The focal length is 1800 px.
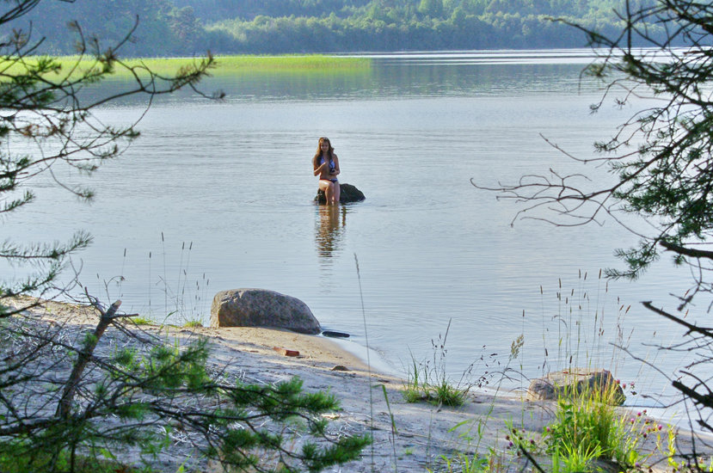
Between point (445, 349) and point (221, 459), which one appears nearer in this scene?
point (221, 459)

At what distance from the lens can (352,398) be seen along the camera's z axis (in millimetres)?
14243

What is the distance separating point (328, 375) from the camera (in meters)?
16.1

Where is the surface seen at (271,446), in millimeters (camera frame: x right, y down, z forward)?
(-335, 828, 7075)

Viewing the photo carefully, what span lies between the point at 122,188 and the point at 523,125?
29090 mm

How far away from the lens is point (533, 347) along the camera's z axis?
1971 cm

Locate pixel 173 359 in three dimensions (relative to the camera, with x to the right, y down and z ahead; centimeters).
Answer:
(-77, 51, 752)

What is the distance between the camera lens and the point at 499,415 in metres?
14.4

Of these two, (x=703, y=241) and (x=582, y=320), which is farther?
(x=582, y=320)

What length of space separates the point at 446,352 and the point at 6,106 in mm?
13892

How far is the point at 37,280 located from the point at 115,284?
1828 cm

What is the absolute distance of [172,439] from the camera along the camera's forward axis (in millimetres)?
10704

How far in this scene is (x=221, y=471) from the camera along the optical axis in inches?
385

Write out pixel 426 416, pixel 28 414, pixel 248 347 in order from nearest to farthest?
pixel 28 414 < pixel 426 416 < pixel 248 347

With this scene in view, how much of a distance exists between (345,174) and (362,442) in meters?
41.3

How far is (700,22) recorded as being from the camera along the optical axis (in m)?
5.34

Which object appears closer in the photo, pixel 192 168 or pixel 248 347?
pixel 248 347

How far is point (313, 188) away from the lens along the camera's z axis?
43.6 meters

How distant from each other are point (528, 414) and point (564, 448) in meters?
2.50

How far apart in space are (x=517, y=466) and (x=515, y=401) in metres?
4.61

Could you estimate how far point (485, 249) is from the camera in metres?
30.6

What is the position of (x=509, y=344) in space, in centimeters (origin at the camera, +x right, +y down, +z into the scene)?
(170, 120, 2002)

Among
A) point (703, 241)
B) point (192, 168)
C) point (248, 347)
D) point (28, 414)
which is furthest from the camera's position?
point (192, 168)
